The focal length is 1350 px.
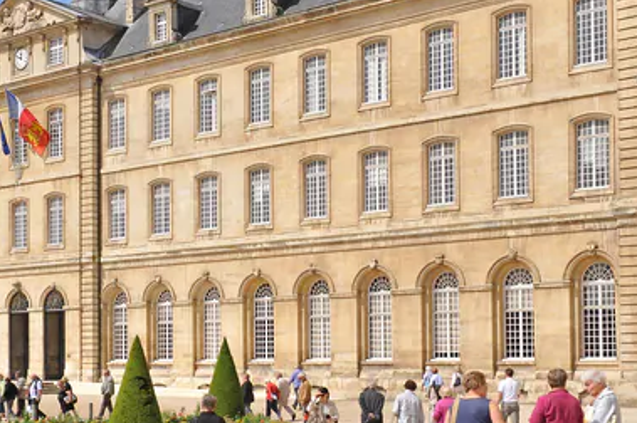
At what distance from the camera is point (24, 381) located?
39.4m

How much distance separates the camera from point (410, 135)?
3519 centimetres

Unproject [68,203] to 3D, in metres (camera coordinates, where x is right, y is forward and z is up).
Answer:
(-8.26, 44.22, 0.25)

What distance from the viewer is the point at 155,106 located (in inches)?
1658

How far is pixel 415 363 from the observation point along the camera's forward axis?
114 feet

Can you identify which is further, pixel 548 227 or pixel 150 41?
pixel 150 41

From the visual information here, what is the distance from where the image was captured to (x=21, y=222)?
152ft

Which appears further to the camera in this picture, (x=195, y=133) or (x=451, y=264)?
(x=195, y=133)

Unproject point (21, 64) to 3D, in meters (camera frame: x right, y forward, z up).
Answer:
(-10.24, 46.04, 5.06)

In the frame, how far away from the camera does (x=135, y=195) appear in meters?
42.3

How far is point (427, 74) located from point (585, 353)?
27.3 ft

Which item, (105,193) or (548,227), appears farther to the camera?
(105,193)

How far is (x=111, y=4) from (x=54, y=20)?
5.01 m

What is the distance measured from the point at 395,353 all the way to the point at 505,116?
680 cm

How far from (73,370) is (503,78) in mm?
18059

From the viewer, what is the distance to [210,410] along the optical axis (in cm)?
1364

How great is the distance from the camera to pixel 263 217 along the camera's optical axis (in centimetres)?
3881

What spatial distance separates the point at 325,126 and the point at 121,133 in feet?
28.9

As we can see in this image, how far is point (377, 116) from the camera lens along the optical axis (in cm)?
3597

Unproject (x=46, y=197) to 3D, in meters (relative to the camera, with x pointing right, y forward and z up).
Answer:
(-9.16, 45.09, 0.48)

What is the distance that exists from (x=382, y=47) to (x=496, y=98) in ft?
13.3
